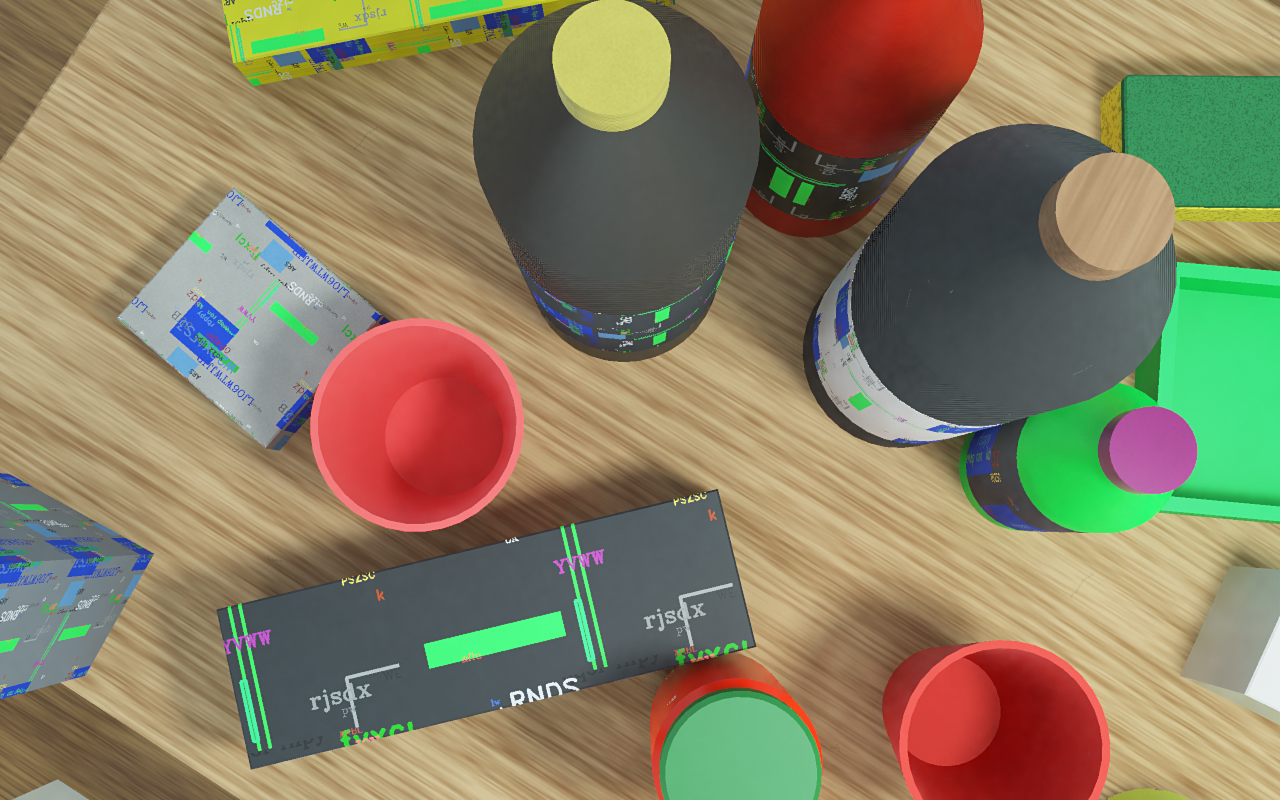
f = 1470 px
Can you tell how far the cup at (x=417, y=425) is from the camera? Tell me briefly. Answer: Maybe 0.672 meters.
Can you tell how far the bottle at (x=1080, y=465) is from the camera? Tell me briefly. Answer: Maybe 0.528 meters.
Can you tell how far the box at (x=250, y=319) is from the camera? Tell me briefly. Answer: Maybe 0.652 meters.
Can you tell how far the surface at (x=939, y=781) is from the camera? Tell me briefly. Answer: Maybe 0.630 meters.
Can you tell how far the surface at (x=1001, y=489) is from the camera? Tell me briefly. Answer: Maybe 0.604 meters.
